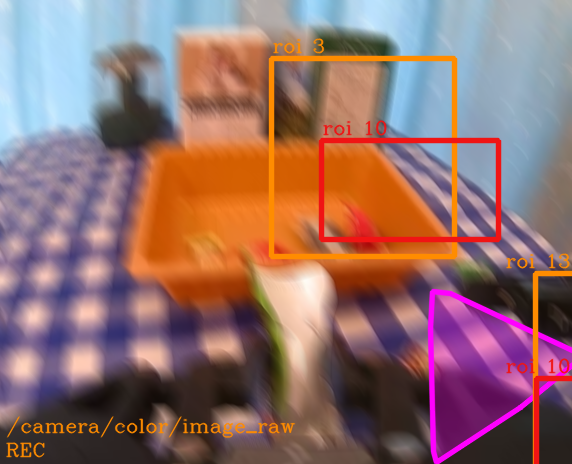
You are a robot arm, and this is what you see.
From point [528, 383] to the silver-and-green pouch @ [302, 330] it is 248 mm.
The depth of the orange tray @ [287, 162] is 434 mm.
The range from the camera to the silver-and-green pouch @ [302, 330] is 144 mm.
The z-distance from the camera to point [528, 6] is 639 mm.
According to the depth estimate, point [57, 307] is 283 mm from the camera.
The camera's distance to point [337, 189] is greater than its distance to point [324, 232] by 96 mm.
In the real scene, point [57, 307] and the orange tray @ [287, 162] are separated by 298 mm, point to point.
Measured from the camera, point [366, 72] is 481 mm away.
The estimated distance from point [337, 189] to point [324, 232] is 114 mm.
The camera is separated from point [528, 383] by 251 mm.
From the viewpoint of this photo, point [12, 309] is 271 mm away.
